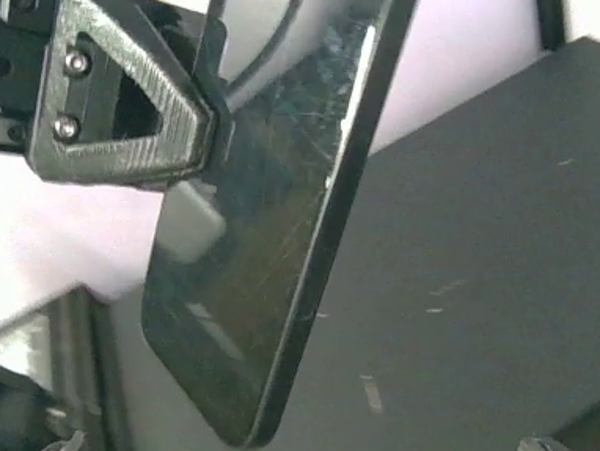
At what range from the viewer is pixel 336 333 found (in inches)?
23.57

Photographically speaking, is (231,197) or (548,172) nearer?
(231,197)

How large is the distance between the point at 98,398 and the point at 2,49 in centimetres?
52.0

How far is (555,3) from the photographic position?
826 mm

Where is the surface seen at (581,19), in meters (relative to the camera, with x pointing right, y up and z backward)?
(0.370, 0.269, -0.825)

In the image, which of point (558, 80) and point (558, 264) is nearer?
point (558, 264)

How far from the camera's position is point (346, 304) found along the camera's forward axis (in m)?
0.625

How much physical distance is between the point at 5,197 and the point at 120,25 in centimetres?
62.6

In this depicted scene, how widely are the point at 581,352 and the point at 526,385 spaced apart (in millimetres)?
52

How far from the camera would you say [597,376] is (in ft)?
1.550

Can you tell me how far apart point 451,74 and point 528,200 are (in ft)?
0.929

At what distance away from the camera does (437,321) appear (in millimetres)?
566

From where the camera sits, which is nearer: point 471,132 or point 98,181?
point 98,181

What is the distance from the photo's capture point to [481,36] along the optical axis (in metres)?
0.841

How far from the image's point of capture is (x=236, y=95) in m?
0.155

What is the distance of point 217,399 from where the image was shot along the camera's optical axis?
0.503 ft

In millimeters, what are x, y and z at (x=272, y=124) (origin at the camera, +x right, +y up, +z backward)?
(-6, 23, -143)

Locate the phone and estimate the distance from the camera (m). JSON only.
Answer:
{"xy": [261, 241], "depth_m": 0.144}
